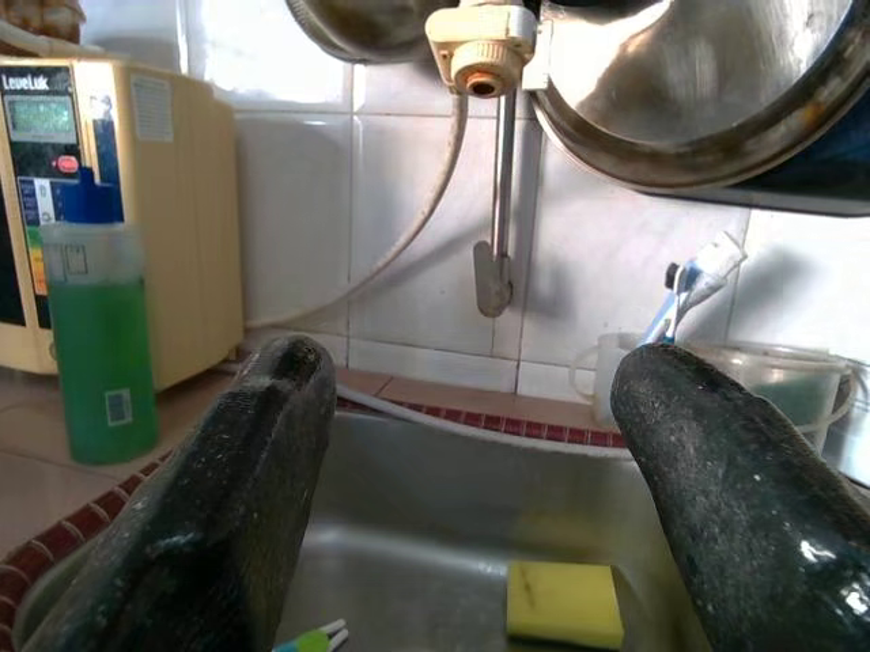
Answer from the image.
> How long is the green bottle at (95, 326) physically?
Looks like 21.0 cm.
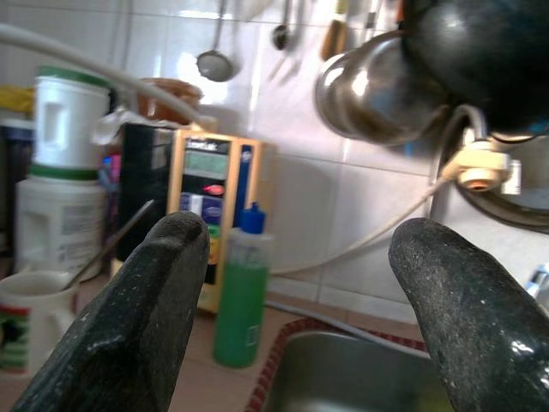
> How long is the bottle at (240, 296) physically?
Looks like 21.2 cm.
